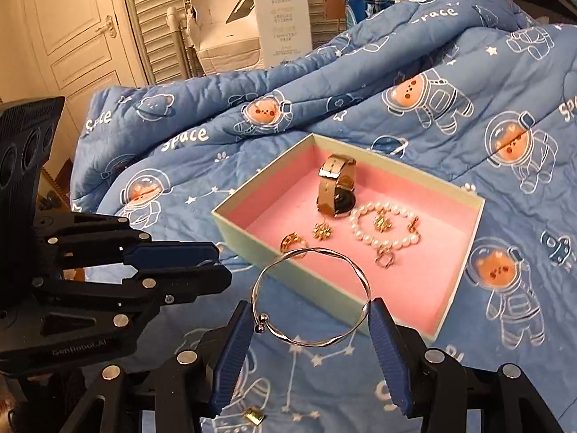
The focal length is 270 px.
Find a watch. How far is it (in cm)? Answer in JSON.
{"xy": [336, 174], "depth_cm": 23.6}
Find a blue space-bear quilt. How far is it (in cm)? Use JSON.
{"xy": [449, 82], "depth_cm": 25.2}
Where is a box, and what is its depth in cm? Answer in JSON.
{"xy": [289, 2], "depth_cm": 41.6}
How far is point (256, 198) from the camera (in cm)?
26.5
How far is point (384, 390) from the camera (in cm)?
16.6
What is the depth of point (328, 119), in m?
0.359
